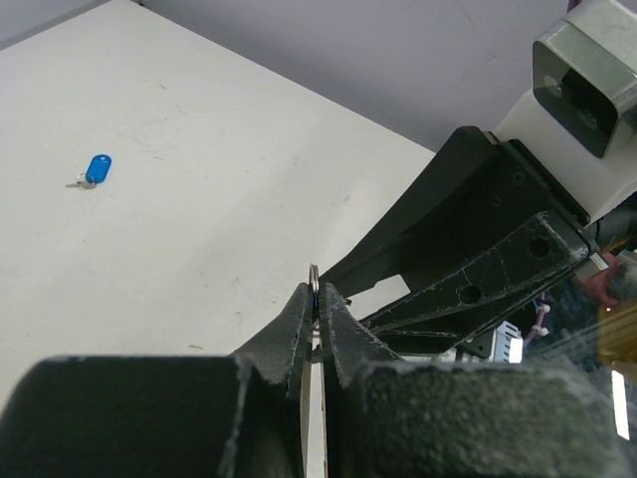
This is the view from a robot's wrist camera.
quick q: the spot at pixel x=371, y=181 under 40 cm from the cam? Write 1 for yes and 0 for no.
0
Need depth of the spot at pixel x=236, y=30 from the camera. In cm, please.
I'd estimate 72.2 cm.
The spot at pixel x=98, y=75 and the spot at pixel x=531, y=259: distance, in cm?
About 64.3 cm apart.
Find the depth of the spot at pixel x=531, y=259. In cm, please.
Depth: 14.9 cm.
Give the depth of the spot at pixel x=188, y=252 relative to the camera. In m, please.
Looks like 0.453 m.
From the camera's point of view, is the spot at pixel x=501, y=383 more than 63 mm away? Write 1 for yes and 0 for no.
0
